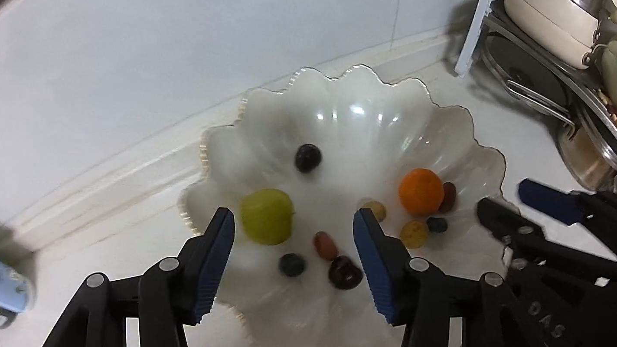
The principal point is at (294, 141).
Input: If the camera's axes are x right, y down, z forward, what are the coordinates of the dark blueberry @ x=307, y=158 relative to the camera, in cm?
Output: [1.3, 1.3, 26.1]
